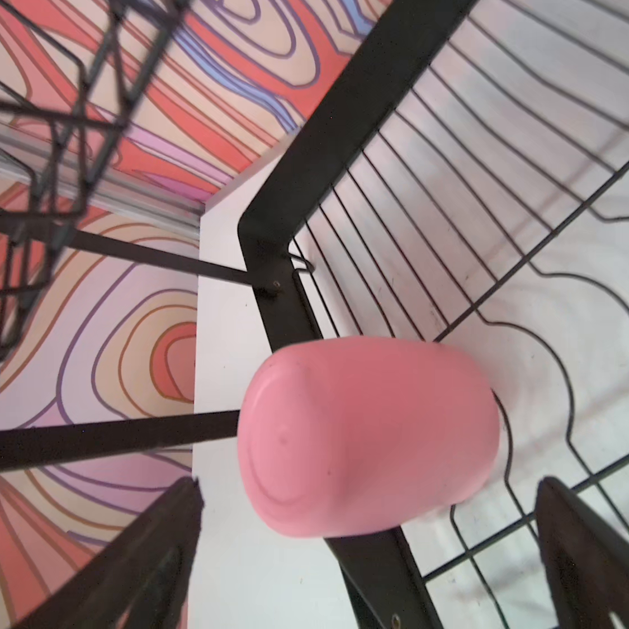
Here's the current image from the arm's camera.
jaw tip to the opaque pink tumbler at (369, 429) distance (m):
0.028
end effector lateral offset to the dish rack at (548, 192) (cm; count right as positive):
9.5
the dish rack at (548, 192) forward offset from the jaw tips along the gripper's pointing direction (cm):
13.0
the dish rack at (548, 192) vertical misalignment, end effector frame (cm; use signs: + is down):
-4.3
